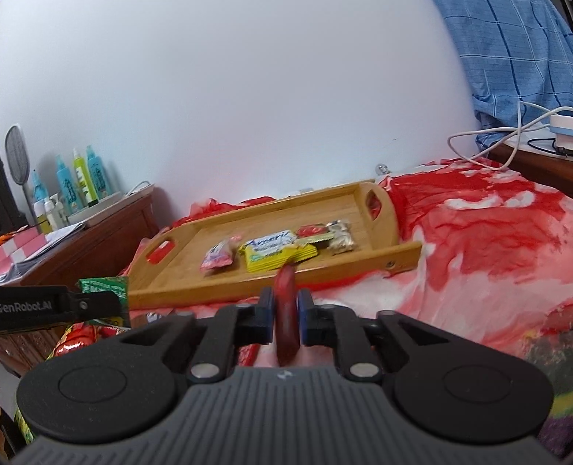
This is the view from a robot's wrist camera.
Input: the red sausage-shaped snack seen at (285, 315) or the pink packet seen at (218, 256) nearer to camera
Output: The red sausage-shaped snack.
Input: Is the spot at (206, 110) more in the foreground than the red candy seen at (312, 231)? True or false?
Output: False.
Input: Which sits further from the lens, the spot at (241, 243) or the small gold packet seen at (340, 237)?
Output: The farther one is the spot at (241, 243).
Input: How far is the yellow packet seen at (276, 251) from me, looking through this camera? (in millimetres)
Output: Depth: 292 millimetres.
Input: What is the distance between the camera and the spot at (216, 258)? (in millimetres)
Output: It's about 327 millimetres away.
Input: How far is the red candy seen at (312, 231) from the spot at (206, 110)? (in millimetres)
Output: Best guess: 551 millimetres.
Input: What depth does the camera see the spot at (237, 12) at? (in millimetres)
Output: The spot at (237, 12) sits about 548 millimetres away.
